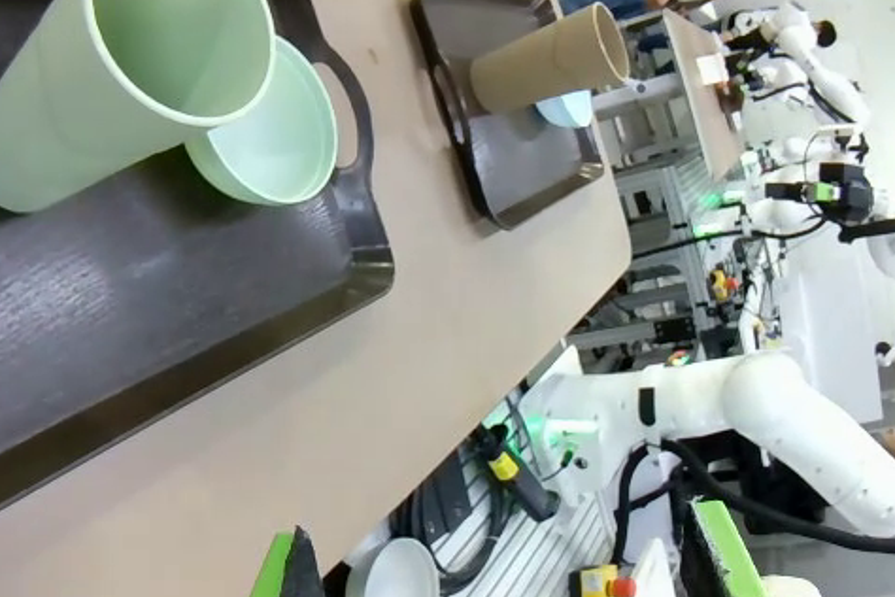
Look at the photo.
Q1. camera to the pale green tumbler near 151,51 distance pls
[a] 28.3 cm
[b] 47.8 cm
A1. a

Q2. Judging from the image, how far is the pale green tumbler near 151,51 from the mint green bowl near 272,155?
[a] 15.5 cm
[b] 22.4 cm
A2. a

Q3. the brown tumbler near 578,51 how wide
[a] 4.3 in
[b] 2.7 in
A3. b

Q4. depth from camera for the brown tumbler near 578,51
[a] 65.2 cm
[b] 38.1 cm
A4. a

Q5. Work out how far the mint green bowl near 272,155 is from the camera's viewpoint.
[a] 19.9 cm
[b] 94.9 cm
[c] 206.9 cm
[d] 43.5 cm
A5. d

